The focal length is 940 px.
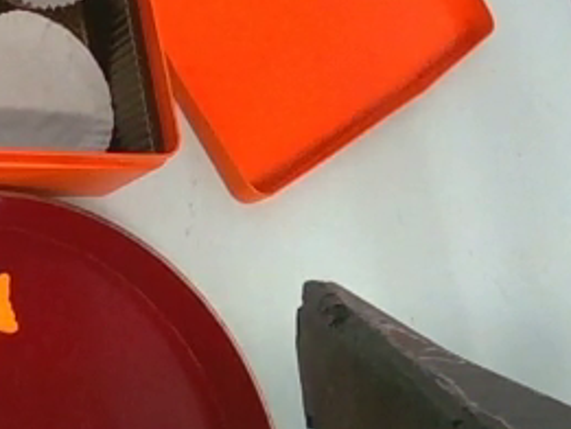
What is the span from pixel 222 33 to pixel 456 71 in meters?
0.23

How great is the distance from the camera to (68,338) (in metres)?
0.46

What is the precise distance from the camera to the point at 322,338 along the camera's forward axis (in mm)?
139

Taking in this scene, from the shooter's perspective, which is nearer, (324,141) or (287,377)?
(287,377)

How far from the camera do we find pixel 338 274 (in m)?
0.61

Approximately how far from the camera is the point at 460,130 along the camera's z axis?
734 mm

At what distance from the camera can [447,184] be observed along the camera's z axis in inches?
27.74

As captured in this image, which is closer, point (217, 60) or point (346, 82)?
point (217, 60)

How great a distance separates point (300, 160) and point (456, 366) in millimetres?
501

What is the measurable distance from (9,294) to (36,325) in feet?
0.07

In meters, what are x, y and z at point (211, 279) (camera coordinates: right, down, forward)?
(-0.043, 0.036, 0.536)

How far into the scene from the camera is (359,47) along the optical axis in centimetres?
68.4

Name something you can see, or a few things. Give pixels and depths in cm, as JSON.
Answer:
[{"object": "plate", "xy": [156, 406], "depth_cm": 48.2}]

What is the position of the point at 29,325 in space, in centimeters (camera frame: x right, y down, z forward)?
(-12.3, 5.4, 44.4)

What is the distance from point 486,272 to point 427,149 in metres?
0.09

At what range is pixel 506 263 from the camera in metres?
0.72

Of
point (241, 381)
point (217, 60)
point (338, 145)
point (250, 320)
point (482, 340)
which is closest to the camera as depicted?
point (241, 381)

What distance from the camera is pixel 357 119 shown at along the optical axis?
657 millimetres
